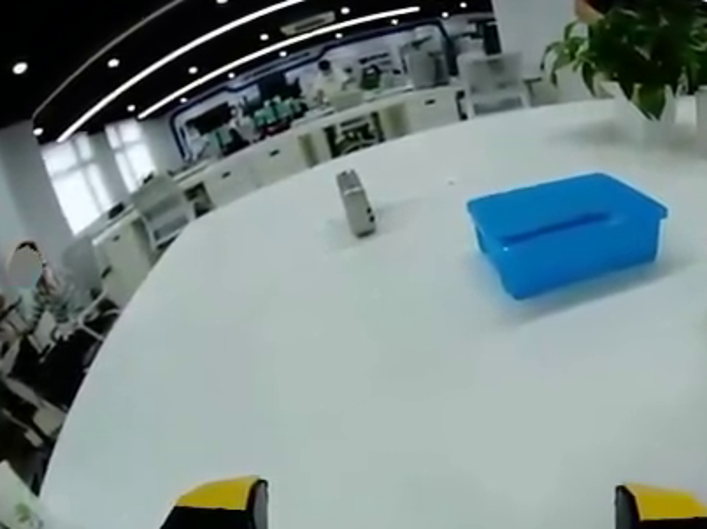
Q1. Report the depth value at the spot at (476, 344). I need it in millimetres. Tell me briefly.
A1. Looking through the camera, the spot at (476, 344) is about 262 millimetres away.

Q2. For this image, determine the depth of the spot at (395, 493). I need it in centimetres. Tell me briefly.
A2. From the lens, the spot at (395, 493) is about 18.3 centimetres away.

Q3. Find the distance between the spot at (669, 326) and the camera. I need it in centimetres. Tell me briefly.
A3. The distance from the camera to the spot at (669, 326) is 19.6 centimetres.

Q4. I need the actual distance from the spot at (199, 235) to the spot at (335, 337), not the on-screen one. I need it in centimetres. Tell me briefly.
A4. The distance from the spot at (199, 235) to the spot at (335, 337) is 69.3 centimetres.

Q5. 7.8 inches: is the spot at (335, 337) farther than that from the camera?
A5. Yes

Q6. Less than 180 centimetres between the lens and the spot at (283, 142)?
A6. No

